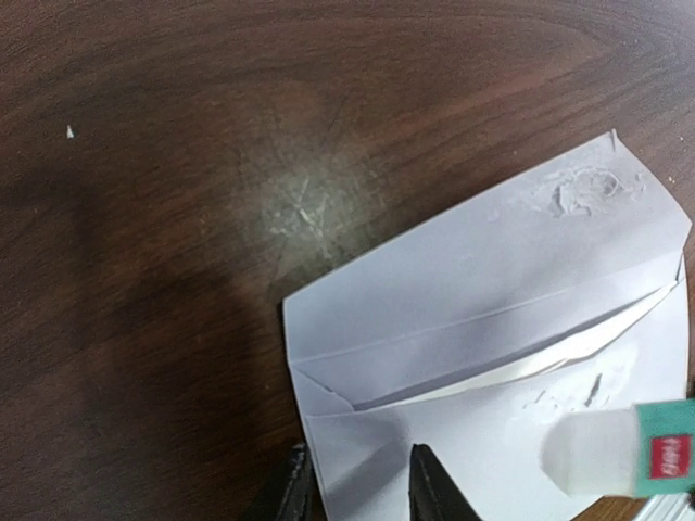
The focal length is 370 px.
the envelope vertical offset from gripper line, end-effector frame ... 3 cm up
sideways alignment to the envelope ... 6 cm to the right
axial distance tip to the envelope ... 4 cm
